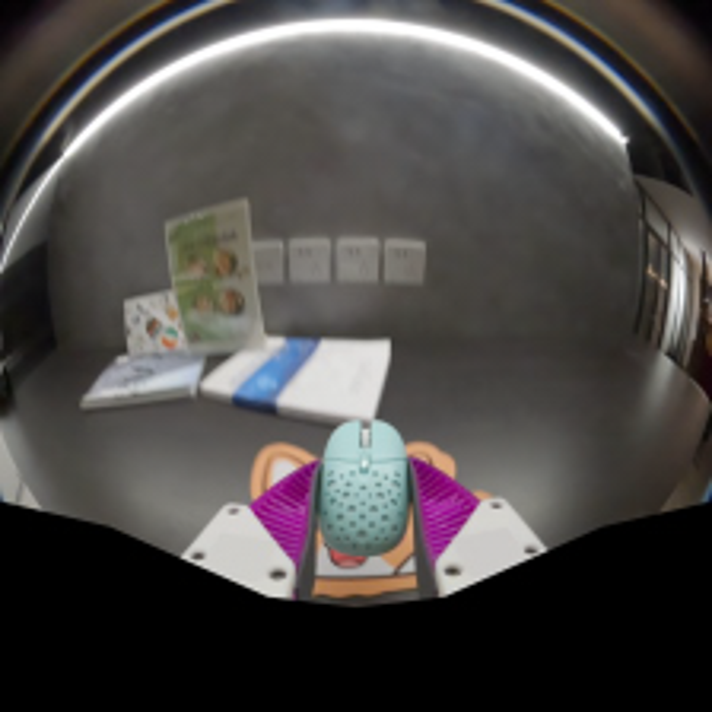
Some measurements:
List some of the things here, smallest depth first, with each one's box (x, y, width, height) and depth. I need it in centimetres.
1. orange cartoon mouse pad: [251, 442, 207, 156], 18.7 cm
2. white and blue book: [200, 337, 191, 86], 45.4 cm
3. white and blue book: [79, 353, 124, 57], 46.0 cm
4. green photo card: [165, 200, 99, 153], 49.5 cm
5. white wall socket: [251, 238, 32, 48], 55.9 cm
6. white illustrated card: [124, 289, 64, 67], 56.7 cm
7. white wall socket: [289, 238, 42, 45], 57.0 cm
8. white wall socket: [337, 235, 44, 48], 57.5 cm
9. white wall socket: [385, 238, 41, 48], 57.6 cm

